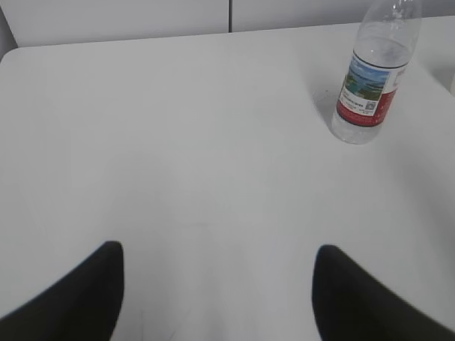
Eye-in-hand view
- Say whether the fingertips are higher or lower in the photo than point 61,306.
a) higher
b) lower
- a)
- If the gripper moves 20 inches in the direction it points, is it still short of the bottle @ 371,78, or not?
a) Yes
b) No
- b)
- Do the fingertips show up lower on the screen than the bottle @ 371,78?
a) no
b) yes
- b)
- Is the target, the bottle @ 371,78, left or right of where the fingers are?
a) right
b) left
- a)
